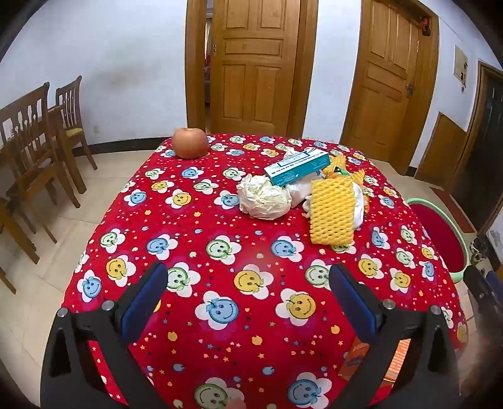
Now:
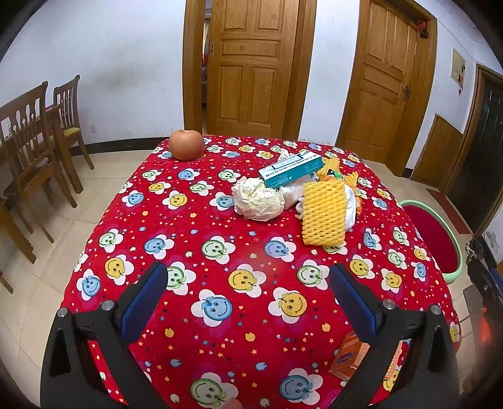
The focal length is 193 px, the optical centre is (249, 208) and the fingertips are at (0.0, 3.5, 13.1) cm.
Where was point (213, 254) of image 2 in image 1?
[218, 254]
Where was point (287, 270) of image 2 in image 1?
[295, 271]
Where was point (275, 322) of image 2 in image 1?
[283, 325]
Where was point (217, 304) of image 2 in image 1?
[222, 306]
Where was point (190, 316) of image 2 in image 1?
[194, 318]
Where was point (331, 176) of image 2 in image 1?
[338, 173]
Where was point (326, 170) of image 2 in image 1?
[333, 167]
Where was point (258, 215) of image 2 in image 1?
[264, 213]
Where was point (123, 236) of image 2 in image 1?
[125, 236]
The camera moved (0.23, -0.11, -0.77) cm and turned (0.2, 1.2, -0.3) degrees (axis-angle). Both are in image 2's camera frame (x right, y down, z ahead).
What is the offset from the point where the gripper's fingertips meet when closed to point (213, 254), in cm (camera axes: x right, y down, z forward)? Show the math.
Same point in image 1: (218, 254)
Lens distortion: small
Without the rotation = (218, 254) rotated by (-0.2, -1.2, 0.3) degrees = (214, 255)
Disparity in x = 214 - 213 = 1 px, too small to triangulate
Depth by eye ~ 21.2 cm
Right of the camera ~ -4.0 cm
Down from the camera ~ 5.2 cm
From the fingertips = (right, down, depth) - fingertips = (-4.0, 5.2, 21.2) - (0.0, 3.5, 13.1) = (-4.0, 1.7, 8.1) cm
Would the fingertips close on that exact spot? no
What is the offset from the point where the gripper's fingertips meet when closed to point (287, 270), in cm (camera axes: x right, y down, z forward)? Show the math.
Same point in image 1: (295, 271)
Lens distortion: small
Without the rotation = (295, 271) rotated by (-0.2, -1.2, 0.3) degrees = (290, 272)
Disparity in x = 290 - 287 = 3 px, too small to triangulate
Depth by eye ~ 20.1 cm
Right of the camera ~ 4.2 cm
Down from the camera ~ 6.8 cm
From the fingertips = (right, down, depth) - fingertips = (4.2, 6.8, 20.1) - (0.0, 3.5, 13.1) = (4.2, 3.3, 7.0) cm
Would the fingertips close on that exact spot? no
